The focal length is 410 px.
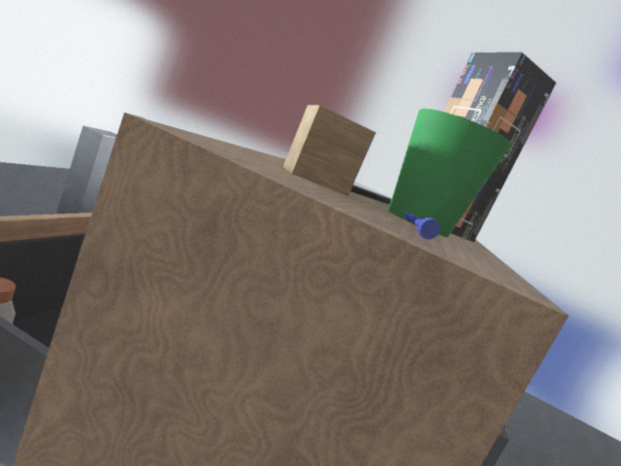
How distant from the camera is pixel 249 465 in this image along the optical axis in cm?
24.8

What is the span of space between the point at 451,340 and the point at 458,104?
33.7 cm

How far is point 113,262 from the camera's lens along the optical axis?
0.868 ft

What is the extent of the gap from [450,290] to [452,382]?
48 millimetres

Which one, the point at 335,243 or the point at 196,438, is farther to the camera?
the point at 196,438

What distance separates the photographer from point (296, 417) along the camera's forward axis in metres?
0.237

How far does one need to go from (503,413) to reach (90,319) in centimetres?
25.7

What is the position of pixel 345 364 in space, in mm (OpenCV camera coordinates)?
(20, 73, 226)

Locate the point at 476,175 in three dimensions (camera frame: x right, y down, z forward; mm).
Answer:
(142, -49, 346)

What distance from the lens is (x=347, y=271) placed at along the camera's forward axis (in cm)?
22.2

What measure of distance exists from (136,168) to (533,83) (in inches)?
15.99

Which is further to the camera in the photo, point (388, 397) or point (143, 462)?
point (143, 462)

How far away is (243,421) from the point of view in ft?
0.811

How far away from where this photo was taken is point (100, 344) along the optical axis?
0.895 feet

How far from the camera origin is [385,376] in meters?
0.221

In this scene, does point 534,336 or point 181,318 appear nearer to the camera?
point 534,336

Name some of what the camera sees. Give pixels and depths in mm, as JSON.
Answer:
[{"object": "cup", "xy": [445, 167], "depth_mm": 343}, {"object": "block", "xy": [329, 149], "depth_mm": 340}, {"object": "bolt", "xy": [425, 225], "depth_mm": 272}]

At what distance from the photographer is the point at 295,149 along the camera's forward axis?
1.160ft
